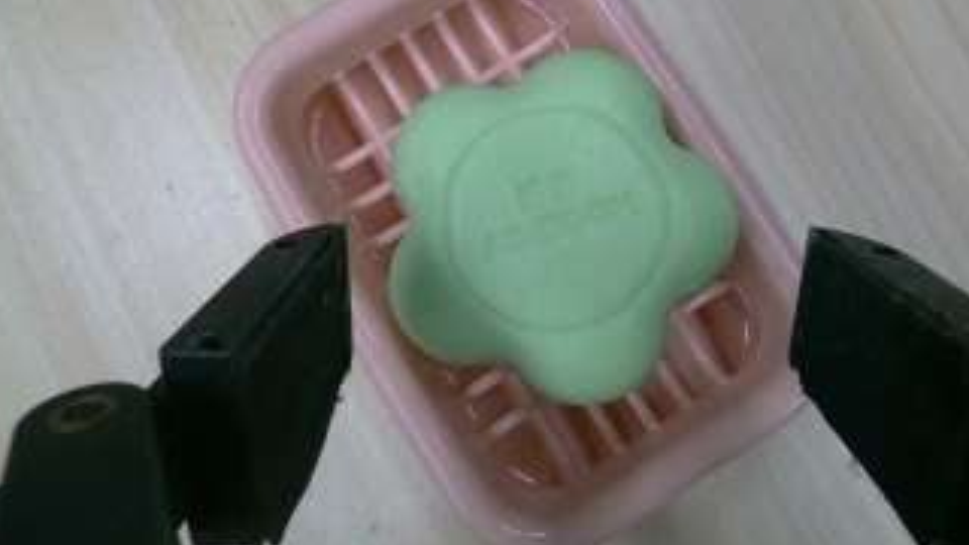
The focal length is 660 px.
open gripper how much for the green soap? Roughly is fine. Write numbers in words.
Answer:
six centimetres
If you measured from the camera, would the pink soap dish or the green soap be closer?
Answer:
the green soap
